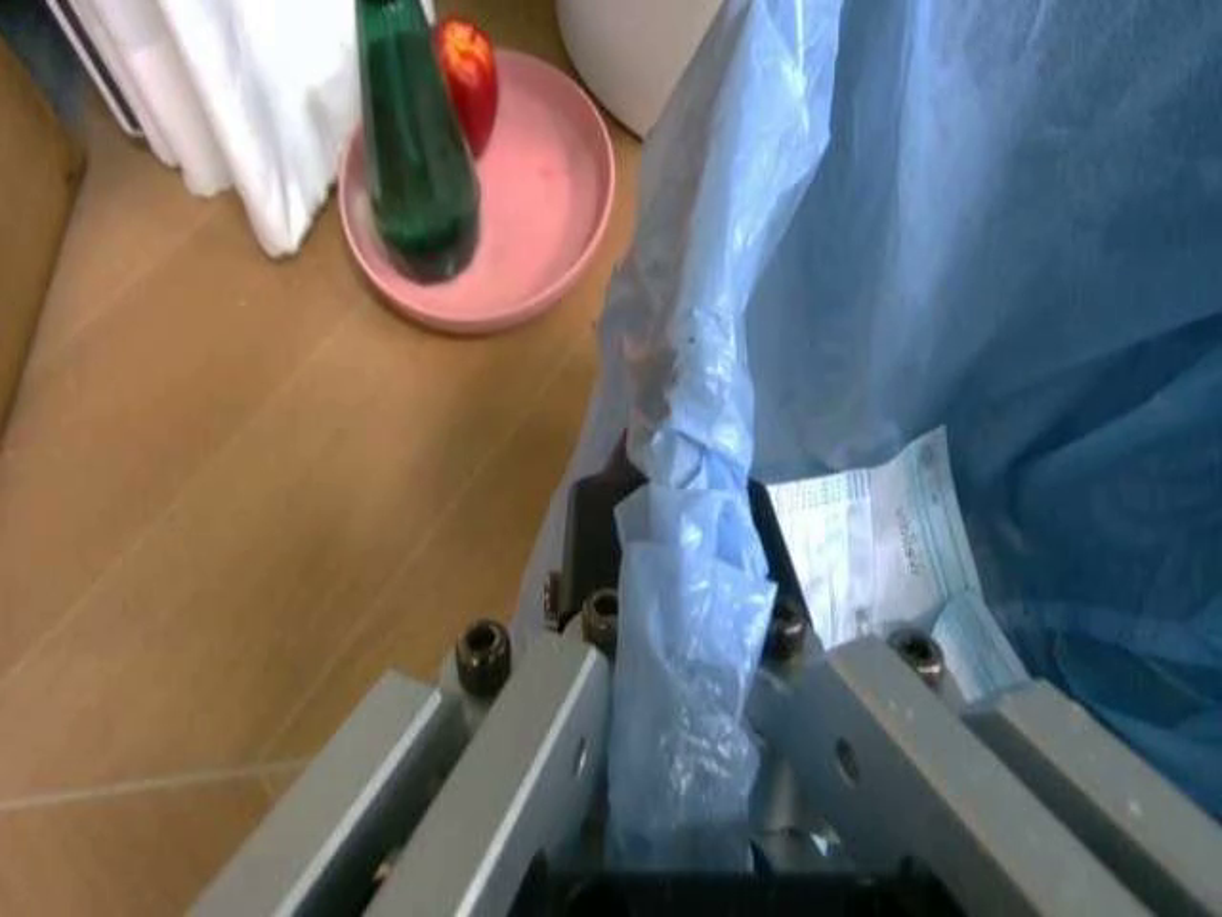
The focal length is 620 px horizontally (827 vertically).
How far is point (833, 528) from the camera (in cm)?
24.3
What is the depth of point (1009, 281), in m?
0.20
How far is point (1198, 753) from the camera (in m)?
0.20
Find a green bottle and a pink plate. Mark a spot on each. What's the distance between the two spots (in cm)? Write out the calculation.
Green bottle: at (422, 180), depth ≈ 40.4 cm
Pink plate: at (545, 170), depth ≈ 49.5 cm
Offset across the image ≈ 8.0 cm
Depth offset = 49.5 - 40.4 = 9.1 cm
Distance = √(offset across the image² + depth offset²) = √(8.0² + 9.1²) = 12.1 cm
